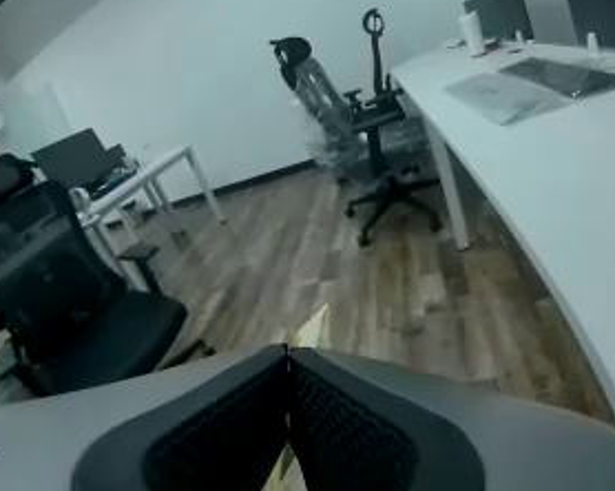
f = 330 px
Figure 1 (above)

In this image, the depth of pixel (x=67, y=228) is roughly 1.1 m.
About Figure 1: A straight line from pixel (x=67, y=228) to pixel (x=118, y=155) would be 1.5 m long.
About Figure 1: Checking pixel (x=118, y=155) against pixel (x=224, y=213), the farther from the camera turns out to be pixel (x=224, y=213).
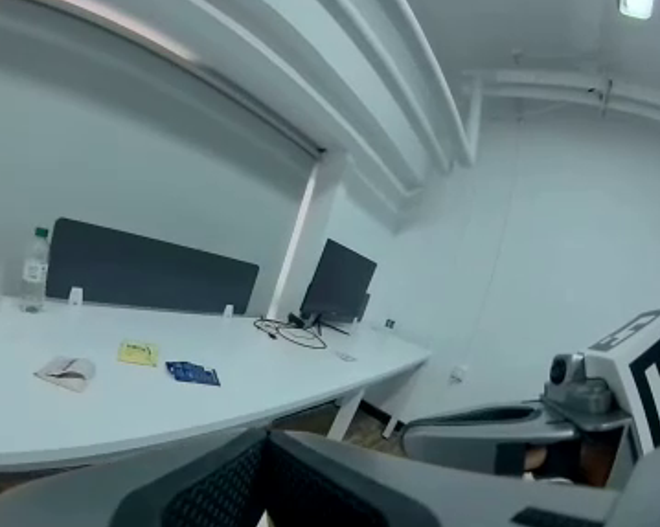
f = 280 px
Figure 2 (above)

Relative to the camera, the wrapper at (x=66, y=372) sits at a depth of 0.3 m.
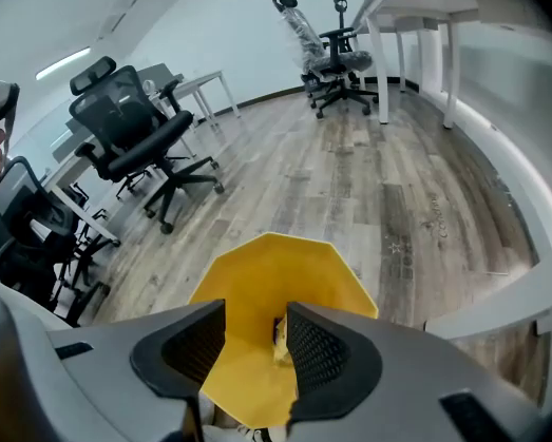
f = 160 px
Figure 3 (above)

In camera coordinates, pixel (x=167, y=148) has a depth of 0.6 m.
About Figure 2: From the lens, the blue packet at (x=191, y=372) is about 0.5 m away.
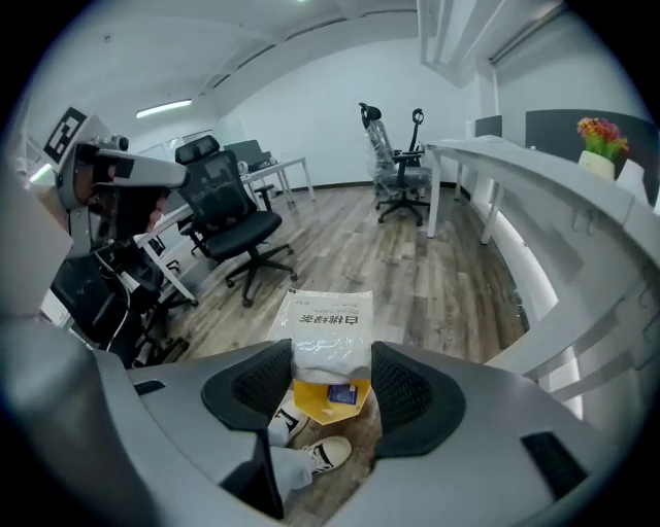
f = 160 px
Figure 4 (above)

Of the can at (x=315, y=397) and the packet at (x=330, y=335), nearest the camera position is the packet.
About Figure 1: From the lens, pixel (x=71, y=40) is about 2.7 m away.
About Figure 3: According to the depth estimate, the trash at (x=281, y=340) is 0.3 m from the camera.
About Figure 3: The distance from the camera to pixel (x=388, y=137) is 0.8 m.
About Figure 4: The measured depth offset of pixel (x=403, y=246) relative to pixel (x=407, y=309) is 0.4 m.
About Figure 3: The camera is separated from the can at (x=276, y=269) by 0.3 m.
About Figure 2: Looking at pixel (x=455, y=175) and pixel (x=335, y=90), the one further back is pixel (x=455, y=175).
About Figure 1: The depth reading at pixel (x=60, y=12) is 2.6 m.
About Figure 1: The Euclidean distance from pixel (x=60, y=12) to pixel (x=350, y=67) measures 3.2 m.
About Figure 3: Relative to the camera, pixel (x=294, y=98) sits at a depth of 2.0 m.
